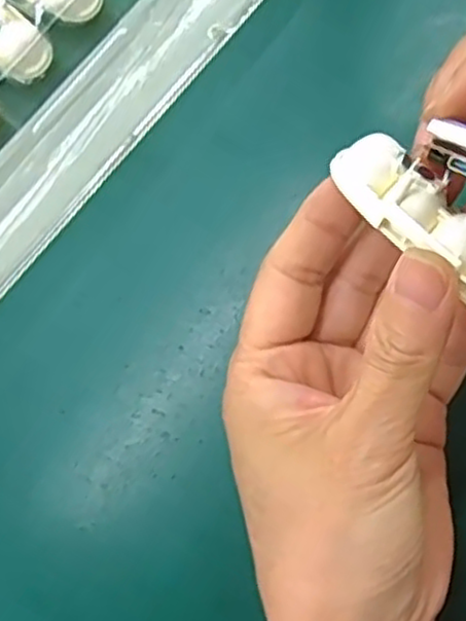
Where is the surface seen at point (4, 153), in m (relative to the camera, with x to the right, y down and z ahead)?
(-0.085, -0.059, 0.297)

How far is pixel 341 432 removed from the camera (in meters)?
0.188

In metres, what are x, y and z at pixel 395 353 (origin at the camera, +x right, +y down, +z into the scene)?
(0.041, 0.011, 0.182)

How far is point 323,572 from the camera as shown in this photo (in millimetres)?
186

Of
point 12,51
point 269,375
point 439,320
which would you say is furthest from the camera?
point 12,51

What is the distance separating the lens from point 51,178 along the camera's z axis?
11.52 inches

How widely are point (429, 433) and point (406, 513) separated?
4.1 centimetres

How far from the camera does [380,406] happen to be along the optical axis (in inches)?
7.27

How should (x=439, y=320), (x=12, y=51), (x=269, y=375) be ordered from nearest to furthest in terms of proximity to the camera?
(x=439, y=320) < (x=269, y=375) < (x=12, y=51)

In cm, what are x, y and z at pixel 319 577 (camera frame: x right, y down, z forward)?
(2.2, 6.8, 18.7)

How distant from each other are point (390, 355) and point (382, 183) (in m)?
0.045

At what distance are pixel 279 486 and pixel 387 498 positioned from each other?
0.029m

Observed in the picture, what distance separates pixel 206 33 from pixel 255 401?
164 millimetres

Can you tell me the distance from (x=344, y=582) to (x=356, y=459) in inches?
1.23

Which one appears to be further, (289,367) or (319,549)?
(289,367)

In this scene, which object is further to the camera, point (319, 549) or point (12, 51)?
point (12, 51)

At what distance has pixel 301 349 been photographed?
0.214 meters

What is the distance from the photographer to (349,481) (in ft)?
0.609

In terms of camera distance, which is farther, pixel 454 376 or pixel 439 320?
pixel 454 376

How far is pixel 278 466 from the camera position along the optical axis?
19.9 centimetres

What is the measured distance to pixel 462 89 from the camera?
0.588 feet

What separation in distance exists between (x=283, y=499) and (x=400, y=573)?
0.116ft

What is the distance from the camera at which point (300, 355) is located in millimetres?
214
